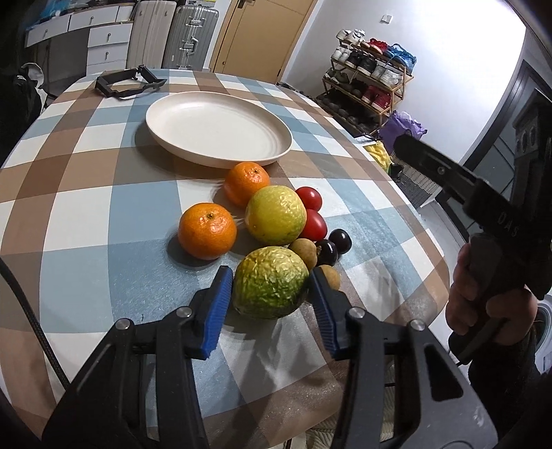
Pushing the shoe rack seen at x=397, y=92 rightward: does that bring it nearer the image centre? Answer: no
Suppose the shoe rack seen at x=397, y=92 gets nudged to the right in the picture; would it end up more centred? Answer: no
